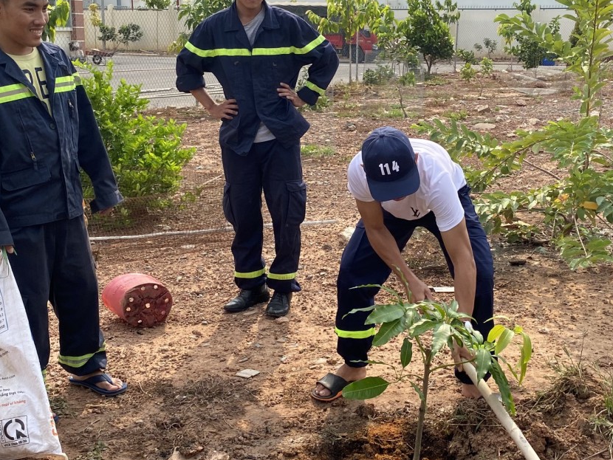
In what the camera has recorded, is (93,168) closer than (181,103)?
Yes

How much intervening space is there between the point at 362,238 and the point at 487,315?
0.60 metres

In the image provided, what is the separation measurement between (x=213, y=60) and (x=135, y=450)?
2.15 meters

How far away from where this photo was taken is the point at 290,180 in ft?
14.5

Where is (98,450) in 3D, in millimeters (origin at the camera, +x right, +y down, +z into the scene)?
(-770, 823, 3256)

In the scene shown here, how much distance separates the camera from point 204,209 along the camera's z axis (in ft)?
23.0

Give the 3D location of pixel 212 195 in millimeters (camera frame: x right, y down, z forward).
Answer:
(-815, -309, 7456)

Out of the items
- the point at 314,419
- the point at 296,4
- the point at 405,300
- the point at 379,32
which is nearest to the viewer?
the point at 314,419

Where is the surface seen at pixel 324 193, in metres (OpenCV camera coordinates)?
(0.17, -0.34, 7.69)

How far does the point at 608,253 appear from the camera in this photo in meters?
4.57

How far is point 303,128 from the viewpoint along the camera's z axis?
4.47 meters

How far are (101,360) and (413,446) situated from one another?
1.40 meters

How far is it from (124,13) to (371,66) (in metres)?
16.7

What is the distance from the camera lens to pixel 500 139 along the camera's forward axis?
10930 mm

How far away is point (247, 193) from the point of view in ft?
14.7

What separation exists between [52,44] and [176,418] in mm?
1607

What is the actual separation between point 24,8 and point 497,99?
14.7m

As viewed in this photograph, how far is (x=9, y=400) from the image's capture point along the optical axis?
305 cm

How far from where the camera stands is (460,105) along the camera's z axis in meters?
15.1

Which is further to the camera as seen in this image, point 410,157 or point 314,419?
point 314,419

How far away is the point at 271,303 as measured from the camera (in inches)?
180

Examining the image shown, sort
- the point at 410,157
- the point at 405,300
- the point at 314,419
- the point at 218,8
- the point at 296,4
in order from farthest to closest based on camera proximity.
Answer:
the point at 296,4, the point at 218,8, the point at 405,300, the point at 314,419, the point at 410,157

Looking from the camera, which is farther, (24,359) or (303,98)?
(303,98)
